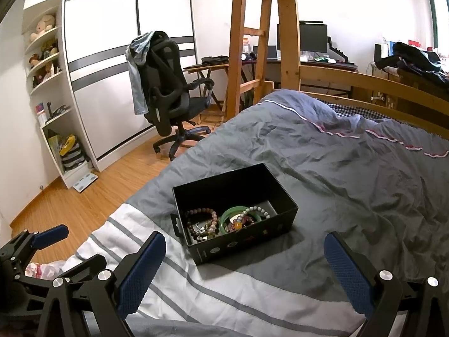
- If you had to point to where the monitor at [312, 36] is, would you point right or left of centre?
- Right
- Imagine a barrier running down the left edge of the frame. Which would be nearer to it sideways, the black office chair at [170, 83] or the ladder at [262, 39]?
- The black office chair
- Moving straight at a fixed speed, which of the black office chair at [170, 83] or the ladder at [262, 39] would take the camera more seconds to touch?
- The black office chair
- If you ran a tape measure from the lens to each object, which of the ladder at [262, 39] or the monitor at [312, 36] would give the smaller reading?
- The ladder
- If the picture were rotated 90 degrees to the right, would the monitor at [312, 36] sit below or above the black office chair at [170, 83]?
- Below
